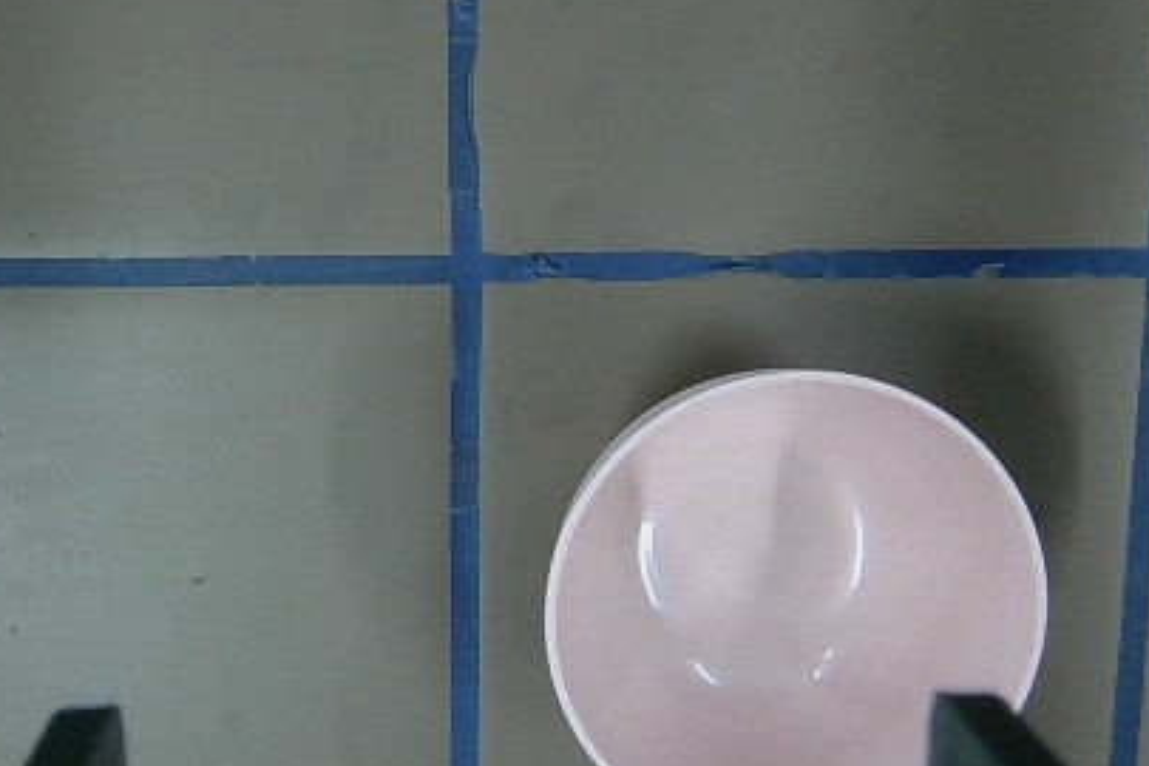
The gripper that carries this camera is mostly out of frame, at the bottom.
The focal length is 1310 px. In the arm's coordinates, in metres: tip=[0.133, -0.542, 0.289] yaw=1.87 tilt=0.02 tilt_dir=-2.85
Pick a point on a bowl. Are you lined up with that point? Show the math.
Bowl: at (801, 602)
Where the gripper would land: (459, 367)
Error right in the picture: about 0.118 m
Error up in the picture: about -0.085 m
Picture right, in the arm's axes = (cos(yaw), sin(yaw)) = (cos(1.87), sin(1.87)) = (-0.295, 0.956)
Picture up, in the arm's axes = (-sin(yaw), cos(yaw)) = (-0.956, -0.295)
Move = error right * picture right + error up * picture up = 0.118 * (-0.295, 0.956) + (-0.085) * (-0.956, -0.295) = (0.046, 0.138) m
New position = tip + move = (0.133, -0.542) + (0.046, 0.138) = (0.179, -0.404) m
Length of the move = sqrt(0.046^2 + 0.138^2) = 0.145 m
Lined up (within 0.02 m)? 0.145 >= 0.02, so no
